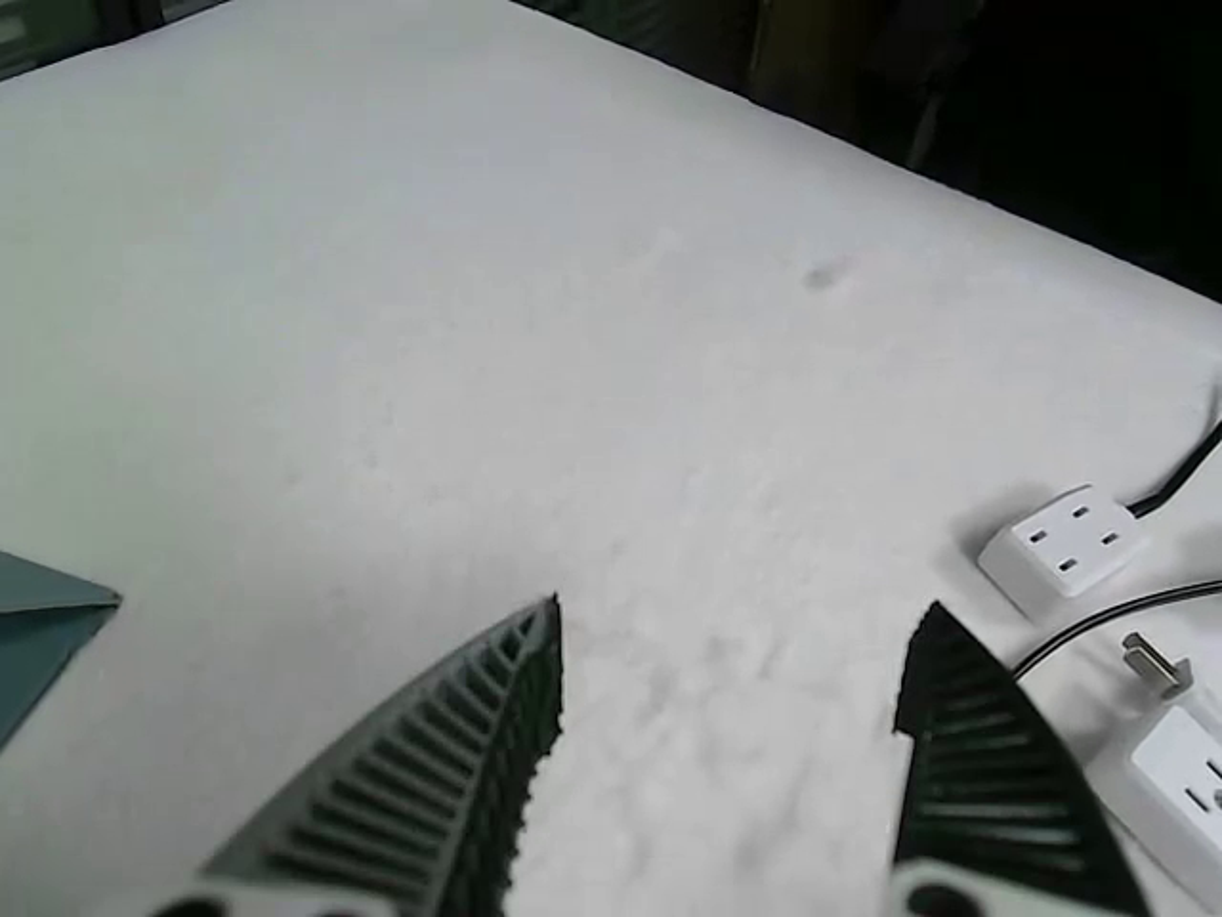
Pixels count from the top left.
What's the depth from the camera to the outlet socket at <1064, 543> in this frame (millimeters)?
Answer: 270mm
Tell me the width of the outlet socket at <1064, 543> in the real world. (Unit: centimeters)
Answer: 2.8cm
